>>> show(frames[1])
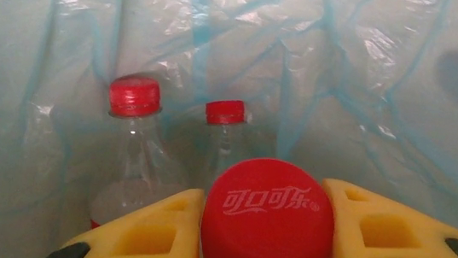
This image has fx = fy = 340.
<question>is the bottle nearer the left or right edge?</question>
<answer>Left.</answer>
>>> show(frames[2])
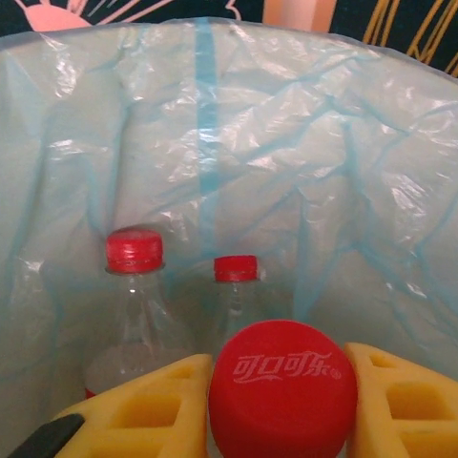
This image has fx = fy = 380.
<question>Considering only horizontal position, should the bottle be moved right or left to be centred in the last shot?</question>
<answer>Right.</answer>
